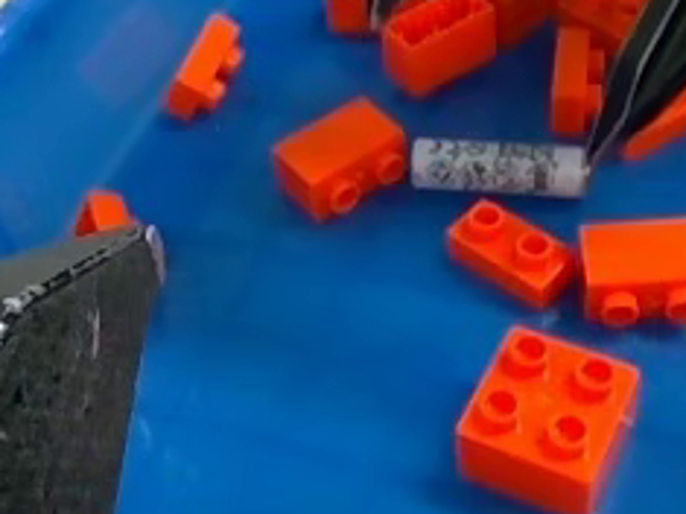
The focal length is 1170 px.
[request] What's the grasp width for the orange square brick at x=550, y=413?
[reply] About 3.1 cm.
[request] Quick one: depth of the orange square brick at x=550, y=413?
[reply] About 24.1 cm.
